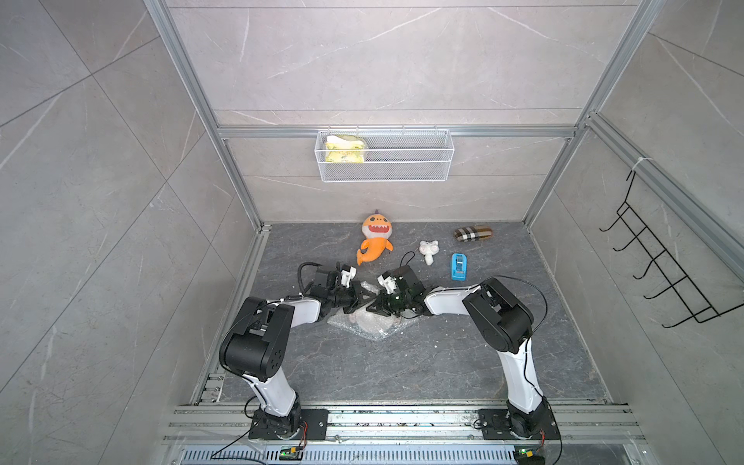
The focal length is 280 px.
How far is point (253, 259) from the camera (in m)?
1.144
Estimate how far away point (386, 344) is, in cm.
89.4
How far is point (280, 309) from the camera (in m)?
0.517
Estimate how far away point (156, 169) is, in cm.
70.7
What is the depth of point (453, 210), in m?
1.217
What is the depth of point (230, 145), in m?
0.991
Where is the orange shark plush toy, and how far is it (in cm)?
(376, 227), 110.0 cm
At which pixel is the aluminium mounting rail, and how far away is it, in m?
(184, 424), 0.766 m
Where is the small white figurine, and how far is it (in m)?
(429, 249), 1.093 m
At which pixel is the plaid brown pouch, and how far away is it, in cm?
(472, 233), 114.4 cm
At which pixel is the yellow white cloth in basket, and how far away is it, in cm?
(341, 148), 88.8 cm
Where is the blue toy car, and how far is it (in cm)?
(460, 265), 104.5 cm
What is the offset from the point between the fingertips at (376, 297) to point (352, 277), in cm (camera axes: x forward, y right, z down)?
-0.3, -7.9, -6.4
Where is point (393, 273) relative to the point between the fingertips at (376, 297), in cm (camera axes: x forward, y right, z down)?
-6.8, 4.9, -8.2
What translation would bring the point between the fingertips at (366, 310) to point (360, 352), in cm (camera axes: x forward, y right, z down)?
-7.5, -1.5, 11.2
